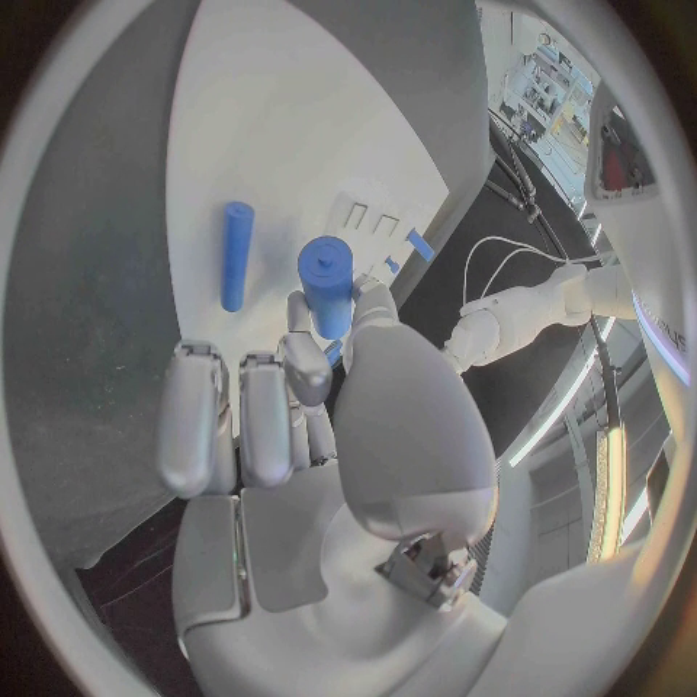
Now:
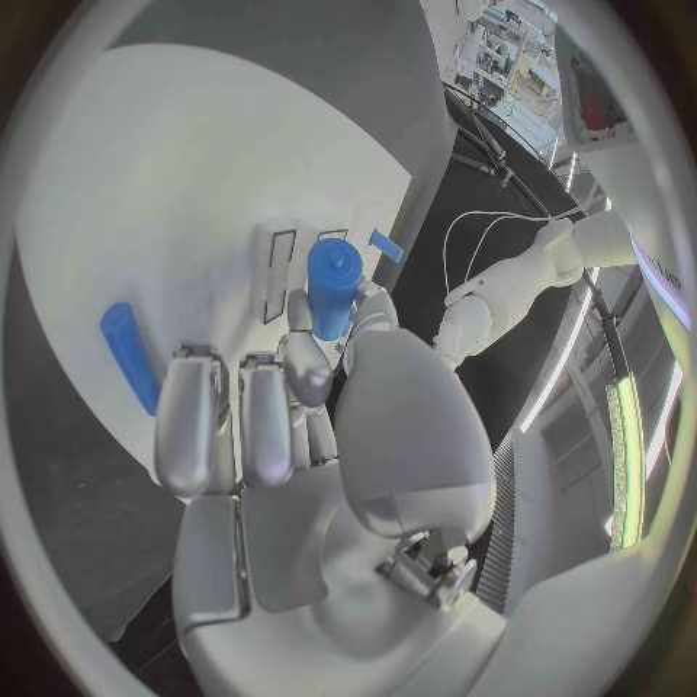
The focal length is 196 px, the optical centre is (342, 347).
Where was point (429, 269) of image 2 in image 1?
[448, 281]
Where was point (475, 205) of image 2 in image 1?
[500, 232]
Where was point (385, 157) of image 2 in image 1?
[432, 170]
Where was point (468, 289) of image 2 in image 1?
[483, 305]
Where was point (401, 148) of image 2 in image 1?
[445, 165]
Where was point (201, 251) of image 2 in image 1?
[303, 193]
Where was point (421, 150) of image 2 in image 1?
[461, 170]
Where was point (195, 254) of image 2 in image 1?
[299, 193]
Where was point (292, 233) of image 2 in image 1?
[364, 207]
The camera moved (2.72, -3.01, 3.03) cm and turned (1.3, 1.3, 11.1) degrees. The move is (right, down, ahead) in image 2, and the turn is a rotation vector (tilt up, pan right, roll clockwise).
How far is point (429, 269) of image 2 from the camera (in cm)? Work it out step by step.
Match in image 1: (448, 281)
Lens distortion: too large to triangulate
Depth by eye ~ 68.1 cm
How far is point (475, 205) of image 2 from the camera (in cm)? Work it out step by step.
Match in image 1: (500, 232)
Lens distortion: too large to triangulate
Depth by eye ~ 50.8 cm
